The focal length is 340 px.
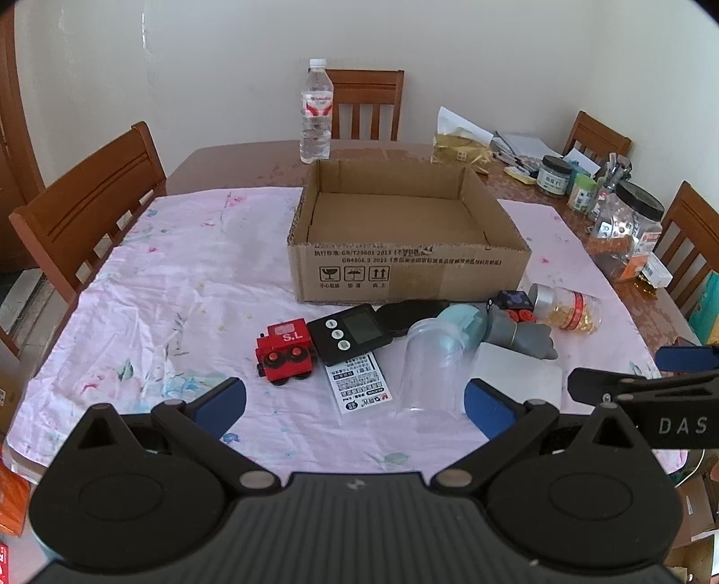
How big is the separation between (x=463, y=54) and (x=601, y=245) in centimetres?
116.0

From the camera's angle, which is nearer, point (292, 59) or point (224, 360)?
point (224, 360)

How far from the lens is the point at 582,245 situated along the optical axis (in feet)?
1.59

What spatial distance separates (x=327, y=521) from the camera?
48 mm

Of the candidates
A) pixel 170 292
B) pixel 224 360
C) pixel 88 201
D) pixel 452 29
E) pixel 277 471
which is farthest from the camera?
pixel 452 29

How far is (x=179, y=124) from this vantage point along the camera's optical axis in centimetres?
121.1

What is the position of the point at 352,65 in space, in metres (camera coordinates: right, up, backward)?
(-0.010, 0.970, -1.125)

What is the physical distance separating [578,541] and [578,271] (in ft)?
1.65

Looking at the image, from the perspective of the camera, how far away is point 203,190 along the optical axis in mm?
558

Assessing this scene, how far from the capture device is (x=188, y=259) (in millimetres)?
400

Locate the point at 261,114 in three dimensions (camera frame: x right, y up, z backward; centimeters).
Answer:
(-40.6, 80.9, -124.3)

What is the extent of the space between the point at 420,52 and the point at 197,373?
1.43m

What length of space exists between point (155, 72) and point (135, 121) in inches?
10.54

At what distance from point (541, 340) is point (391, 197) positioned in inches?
13.17

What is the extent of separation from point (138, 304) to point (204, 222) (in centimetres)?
18.0

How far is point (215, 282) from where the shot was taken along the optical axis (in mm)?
370

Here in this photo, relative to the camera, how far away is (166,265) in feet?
1.28

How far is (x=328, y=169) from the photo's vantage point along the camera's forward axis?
1.612 feet

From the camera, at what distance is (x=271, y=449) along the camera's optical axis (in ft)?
0.80

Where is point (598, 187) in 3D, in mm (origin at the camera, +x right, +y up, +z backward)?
(495, 233, -520)

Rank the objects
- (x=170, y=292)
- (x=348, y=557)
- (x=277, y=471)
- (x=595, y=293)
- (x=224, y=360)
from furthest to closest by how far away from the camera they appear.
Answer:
(x=595, y=293) > (x=170, y=292) > (x=224, y=360) > (x=277, y=471) > (x=348, y=557)

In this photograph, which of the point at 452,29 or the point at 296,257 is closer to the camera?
the point at 296,257
